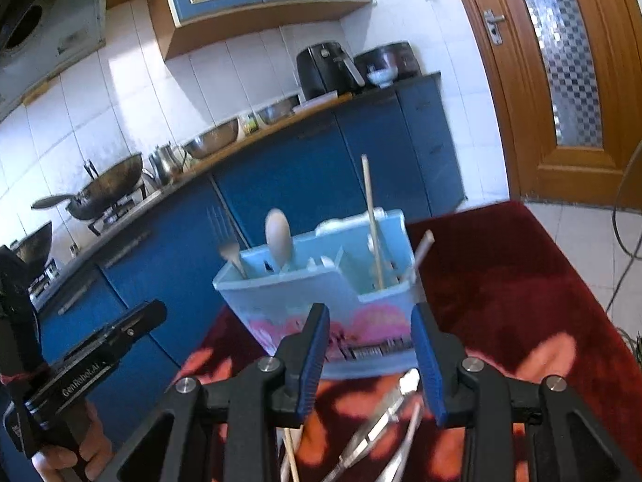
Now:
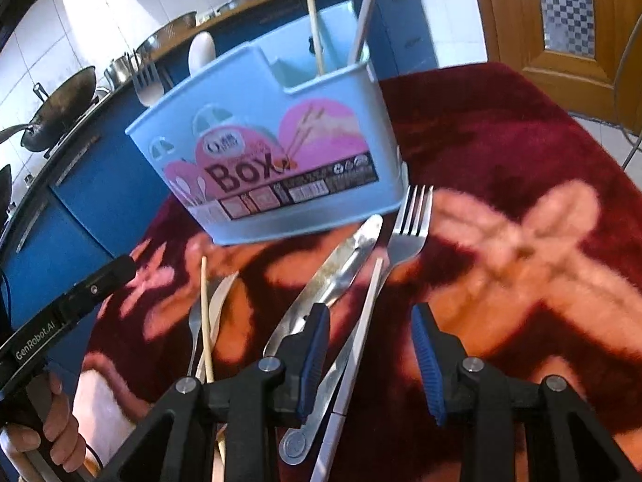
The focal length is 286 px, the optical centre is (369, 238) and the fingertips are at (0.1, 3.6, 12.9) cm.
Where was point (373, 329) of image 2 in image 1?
[413, 449]
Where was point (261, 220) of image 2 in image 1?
[329, 365]
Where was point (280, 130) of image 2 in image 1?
[354, 321]
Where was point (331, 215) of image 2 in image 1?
[382, 366]
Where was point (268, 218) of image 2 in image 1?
[335, 365]
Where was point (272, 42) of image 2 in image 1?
[338, 237]
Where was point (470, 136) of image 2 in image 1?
[487, 297]
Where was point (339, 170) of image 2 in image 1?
[390, 342]
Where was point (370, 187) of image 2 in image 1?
[412, 351]
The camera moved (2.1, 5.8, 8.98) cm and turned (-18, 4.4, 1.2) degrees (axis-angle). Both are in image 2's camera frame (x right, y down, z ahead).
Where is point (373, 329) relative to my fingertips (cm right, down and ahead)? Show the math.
Same point in image 1: (413, 449)
Lens distortion: too large to triangulate
Estimated depth ~ 14.3 cm
Right of the camera ~ 0.2 cm
Down from the camera ~ 4.7 cm
Offset = (right, down, depth) - fingertips = (0.2, 4.7, 14.3) - (0.1, 3.6, 12.9) = (0.1, 1.1, 1.4) cm
If I closed now, would that point be between the fingertips? maybe
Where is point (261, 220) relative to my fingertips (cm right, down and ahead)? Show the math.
Same point in image 1: (329, 365)
Lens distortion: small
Without the rotation = (329, 365) rotated by (18, -4.4, -1.2) degrees = (312, 270)
Disparity in x = 312 - 261 = 51 px
Pixels from centre = 312 - 369 = -57 px
Depth = (focal length * move right - pixels from centre * move ahead) / disparity = (286 * 2.1 - (-57) * 8.98) / 51 = (600.6 - (-511.86)) / 51 = 1112.46 / 51 = 21.8 cm
Right of the camera ~ -8.6 cm
Down from the camera ~ -1.4 cm
Offset = (right, down, depth) - fingertips = (-8.6, -1.4, 21.8) - (0.1, 3.6, 12.9) = (-8.7, -5.0, 8.9) cm
If I closed now, would that point be between the fingertips? no
